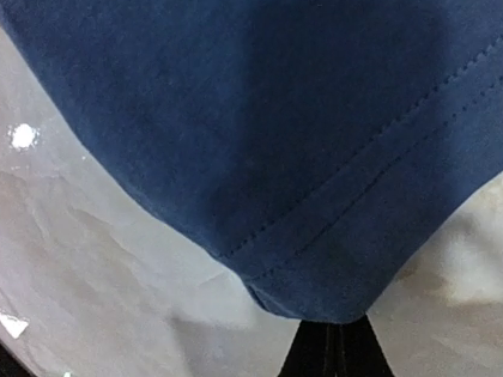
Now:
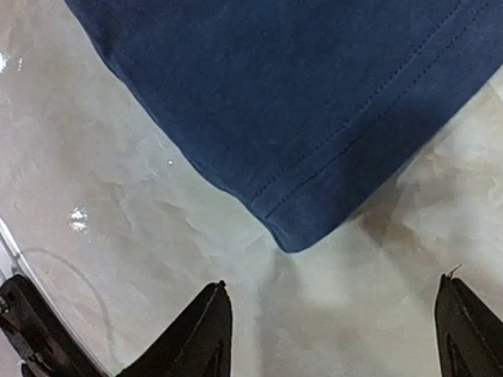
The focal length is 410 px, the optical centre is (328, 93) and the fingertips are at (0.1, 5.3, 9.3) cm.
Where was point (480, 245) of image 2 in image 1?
out of view
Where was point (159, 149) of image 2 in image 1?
[69, 138]
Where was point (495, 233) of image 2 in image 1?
out of view
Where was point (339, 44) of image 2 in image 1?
out of view
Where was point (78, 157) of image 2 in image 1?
out of view
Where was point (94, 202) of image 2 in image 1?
out of view
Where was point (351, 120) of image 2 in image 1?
[388, 130]
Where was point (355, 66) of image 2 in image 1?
[405, 39]
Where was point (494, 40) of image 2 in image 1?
out of view
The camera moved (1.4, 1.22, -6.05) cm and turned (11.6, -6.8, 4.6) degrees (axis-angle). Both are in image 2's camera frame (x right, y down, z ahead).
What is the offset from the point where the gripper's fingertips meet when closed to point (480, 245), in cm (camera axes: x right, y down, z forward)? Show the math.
In image 1: out of view, so can't triangulate
Depth ≈ 13.1 cm
Right of the camera ≈ 5.4 cm
Down from the camera ≈ 5.4 cm
Offset = (right, down, depth) − fingertips = (5.4, 5.4, 13.1) − (0.1, 5.3, 9.3) = (5.3, 0.1, 3.8) cm
Between the fingers? no
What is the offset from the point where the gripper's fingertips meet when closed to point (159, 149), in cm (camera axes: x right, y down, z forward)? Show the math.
In image 1: (69, 138)
Lens distortion: significant, but it mostly cancels in the depth
Without the rotation = (69, 138) rotated by (-11.6, 6.8, -4.6) degrees = (130, 238)
Shift in y = 238 − 149 = 89 px
Pixels from centre = 238 − 93 = 145 px
Depth = (focal length × move down − pixels from centre × move ahead) ÷ shift = (410 × 1.22 − 145 × (-6.05)) ÷ 89 = (500.2 − (-877.25)) ÷ 89 = 1377.45 ÷ 89 = 15.5 cm
Right of the camera ≈ -6.8 cm
Down from the camera ≈ 2.3 cm
Offset = (right, down, depth) − fingertips = (-6.8, 2.3, 15.5) − (0.1, 5.3, 9.3) = (-6.9, -3.0, 6.2) cm
Between the fingers? no
